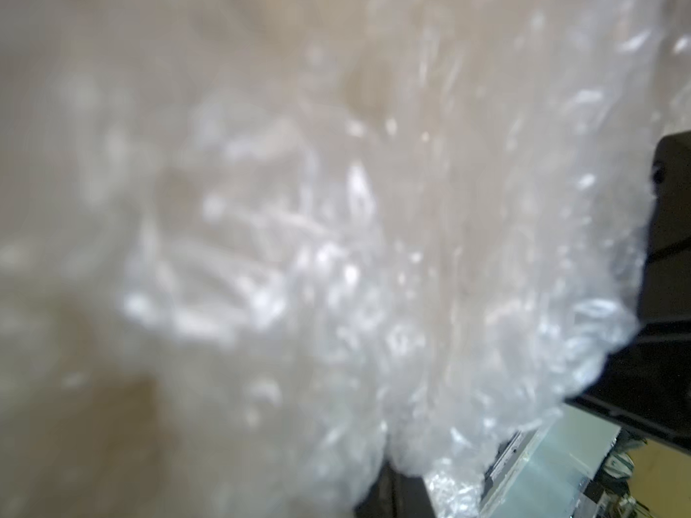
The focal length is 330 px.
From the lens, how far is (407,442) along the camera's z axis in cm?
8.5

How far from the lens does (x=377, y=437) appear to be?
8.1cm

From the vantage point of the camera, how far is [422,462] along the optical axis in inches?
3.27

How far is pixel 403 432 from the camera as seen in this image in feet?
0.280

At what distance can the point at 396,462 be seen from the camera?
0.078 metres
